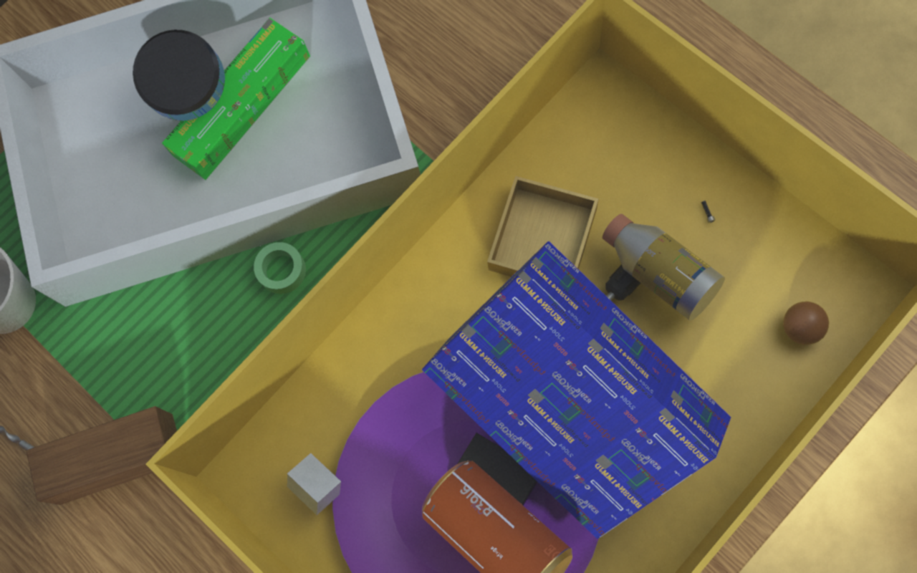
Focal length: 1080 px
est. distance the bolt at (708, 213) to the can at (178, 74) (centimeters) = 53.5
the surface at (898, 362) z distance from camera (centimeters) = 100.9
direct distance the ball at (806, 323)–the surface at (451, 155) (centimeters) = 35.8
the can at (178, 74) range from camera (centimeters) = 105.1
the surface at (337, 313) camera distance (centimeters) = 102.7
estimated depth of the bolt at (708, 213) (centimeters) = 105.2
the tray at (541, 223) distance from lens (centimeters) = 106.4
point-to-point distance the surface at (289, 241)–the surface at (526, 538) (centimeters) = 39.2
